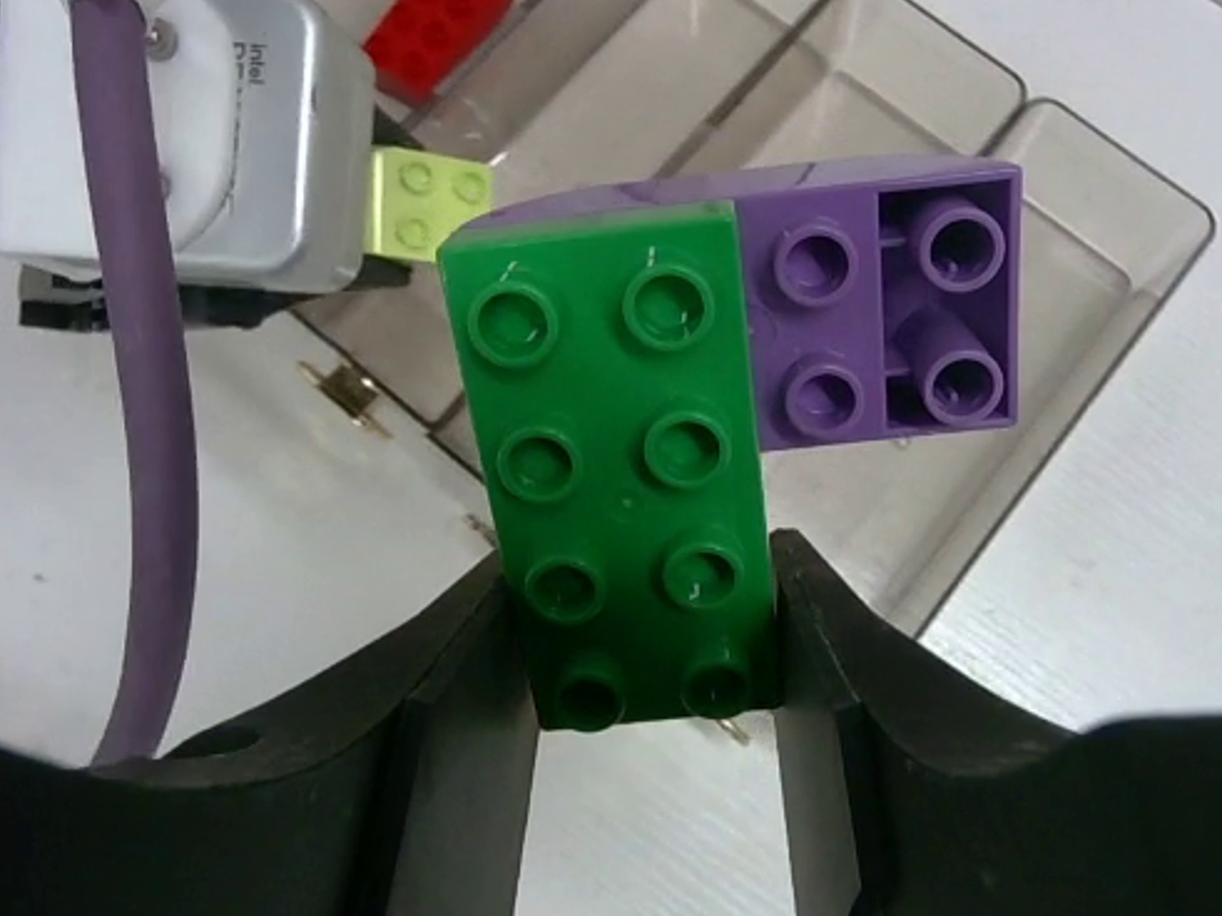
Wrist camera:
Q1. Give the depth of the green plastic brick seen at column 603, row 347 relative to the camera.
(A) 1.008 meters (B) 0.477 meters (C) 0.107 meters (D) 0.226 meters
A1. C

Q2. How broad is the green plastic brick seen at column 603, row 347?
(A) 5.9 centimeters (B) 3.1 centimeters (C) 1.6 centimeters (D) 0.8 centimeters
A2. B

